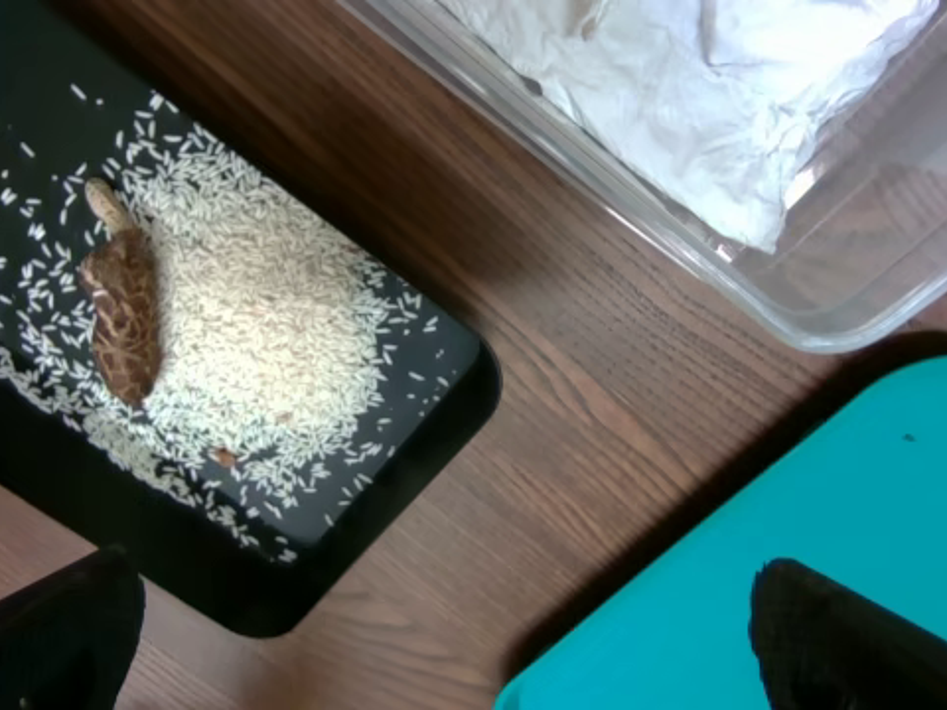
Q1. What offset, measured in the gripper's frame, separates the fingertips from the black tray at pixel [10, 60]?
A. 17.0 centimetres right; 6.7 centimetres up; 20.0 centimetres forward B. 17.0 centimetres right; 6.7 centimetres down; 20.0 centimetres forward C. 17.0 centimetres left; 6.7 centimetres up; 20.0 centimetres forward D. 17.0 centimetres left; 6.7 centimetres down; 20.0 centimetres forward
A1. C

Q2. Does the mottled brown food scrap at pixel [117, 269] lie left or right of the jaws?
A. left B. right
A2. A

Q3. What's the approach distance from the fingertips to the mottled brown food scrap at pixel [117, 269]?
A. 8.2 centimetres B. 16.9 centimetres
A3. B

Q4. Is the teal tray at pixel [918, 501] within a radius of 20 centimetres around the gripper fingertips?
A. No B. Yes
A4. A

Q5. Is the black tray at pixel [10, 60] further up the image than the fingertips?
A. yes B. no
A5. A

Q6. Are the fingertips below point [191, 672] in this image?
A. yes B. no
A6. B

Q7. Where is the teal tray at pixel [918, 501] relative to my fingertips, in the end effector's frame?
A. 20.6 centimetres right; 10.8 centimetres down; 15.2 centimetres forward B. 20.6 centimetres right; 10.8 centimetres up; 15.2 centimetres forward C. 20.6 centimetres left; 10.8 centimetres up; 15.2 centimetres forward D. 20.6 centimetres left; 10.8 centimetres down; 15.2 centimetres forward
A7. A

